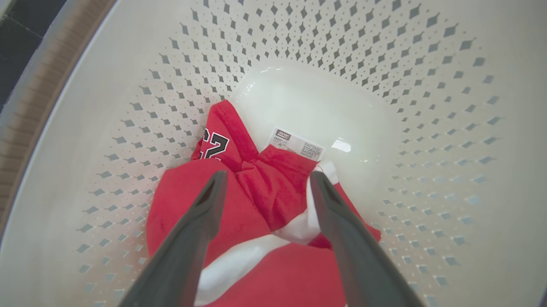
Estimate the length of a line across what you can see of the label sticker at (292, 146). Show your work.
Physical span ~ 6.1 cm
Edge pixels: (269, 137), (320, 158)
Span in the image = sqrt((320 - 269)**2 + (158 - 137)**2) = 55 px
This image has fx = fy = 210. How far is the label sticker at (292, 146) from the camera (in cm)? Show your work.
Depth = focal length * physical span / span in the image = 210 * 6.1 / 55 = 23.3 cm
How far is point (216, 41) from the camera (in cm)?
17.2
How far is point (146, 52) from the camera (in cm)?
13.6
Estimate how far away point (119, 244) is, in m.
0.17
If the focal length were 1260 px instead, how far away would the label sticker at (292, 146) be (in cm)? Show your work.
Depth = focal length * physical span / span in the image = 1260 * 6.1 / 55 = 139.7 cm
